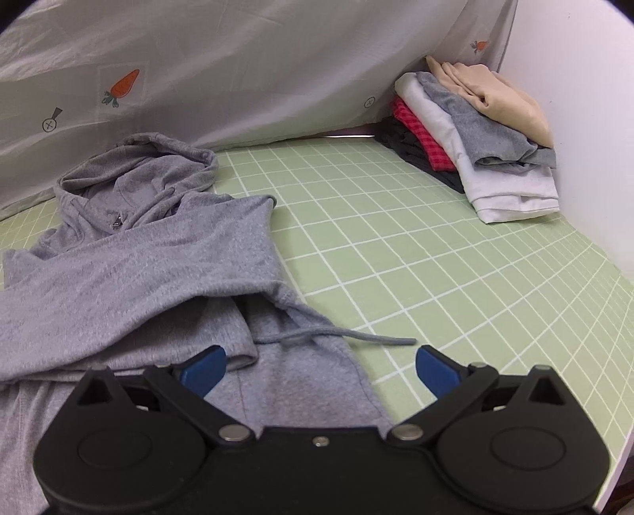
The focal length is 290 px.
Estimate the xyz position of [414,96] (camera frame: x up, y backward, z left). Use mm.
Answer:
(331, -457, -167)

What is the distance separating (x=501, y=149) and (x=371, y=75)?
254 mm

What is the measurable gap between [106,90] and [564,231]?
2.698 feet

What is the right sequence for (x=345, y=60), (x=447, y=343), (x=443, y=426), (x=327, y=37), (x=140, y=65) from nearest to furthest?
(x=443, y=426) → (x=447, y=343) → (x=140, y=65) → (x=327, y=37) → (x=345, y=60)

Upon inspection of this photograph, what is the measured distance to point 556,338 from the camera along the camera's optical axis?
0.802 ft

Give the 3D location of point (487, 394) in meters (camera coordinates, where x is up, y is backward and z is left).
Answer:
(-0.035, -0.073, -0.049)

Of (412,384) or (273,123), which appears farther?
(273,123)

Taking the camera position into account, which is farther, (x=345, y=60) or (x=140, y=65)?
(x=345, y=60)

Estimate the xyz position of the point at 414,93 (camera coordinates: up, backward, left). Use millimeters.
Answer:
(337, -455, -167)

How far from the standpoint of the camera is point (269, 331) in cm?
20.7

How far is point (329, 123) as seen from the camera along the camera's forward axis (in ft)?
1.64

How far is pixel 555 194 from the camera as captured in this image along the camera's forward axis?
1.348 feet

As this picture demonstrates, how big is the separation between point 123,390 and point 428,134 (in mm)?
550

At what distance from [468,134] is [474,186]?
0.272 ft

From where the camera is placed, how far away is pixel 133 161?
373 millimetres

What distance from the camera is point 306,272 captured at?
0.899ft

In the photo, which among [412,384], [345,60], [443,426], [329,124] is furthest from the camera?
[329,124]

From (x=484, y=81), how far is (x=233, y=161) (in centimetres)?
47.5

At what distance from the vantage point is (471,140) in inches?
14.69

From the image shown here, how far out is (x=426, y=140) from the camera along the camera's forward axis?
0.46 metres

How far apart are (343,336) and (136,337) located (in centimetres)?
15.8

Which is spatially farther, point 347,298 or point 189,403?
point 347,298

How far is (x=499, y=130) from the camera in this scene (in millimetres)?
368
